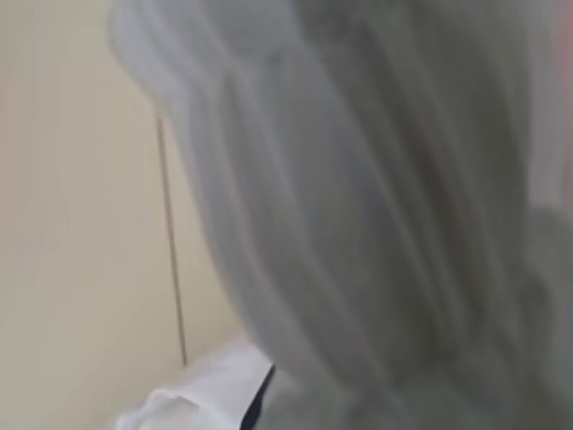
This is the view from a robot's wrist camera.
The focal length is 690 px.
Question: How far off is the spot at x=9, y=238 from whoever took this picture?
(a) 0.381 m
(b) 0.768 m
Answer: a

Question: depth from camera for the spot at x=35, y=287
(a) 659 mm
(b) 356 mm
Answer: b

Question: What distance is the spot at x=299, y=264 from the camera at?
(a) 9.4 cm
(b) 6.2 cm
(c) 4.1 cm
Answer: a

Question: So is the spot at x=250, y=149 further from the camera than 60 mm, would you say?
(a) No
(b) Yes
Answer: b

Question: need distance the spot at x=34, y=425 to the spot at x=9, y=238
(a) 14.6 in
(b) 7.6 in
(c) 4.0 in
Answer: c

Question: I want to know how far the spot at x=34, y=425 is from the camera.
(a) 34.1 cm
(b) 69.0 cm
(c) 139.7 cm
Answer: a

